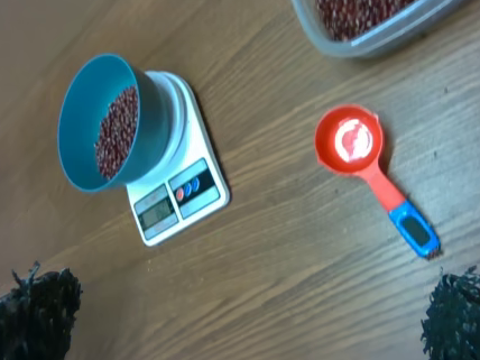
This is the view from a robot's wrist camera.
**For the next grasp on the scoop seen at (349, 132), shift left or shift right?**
Right.

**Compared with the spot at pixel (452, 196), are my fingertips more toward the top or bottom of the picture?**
Bottom.

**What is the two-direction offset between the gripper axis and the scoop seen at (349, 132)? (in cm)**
8.5 centimeters to the right; 5.0 centimeters down.

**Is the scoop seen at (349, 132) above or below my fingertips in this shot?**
Above.

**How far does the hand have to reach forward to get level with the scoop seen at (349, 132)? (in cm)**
25.4 centimeters.

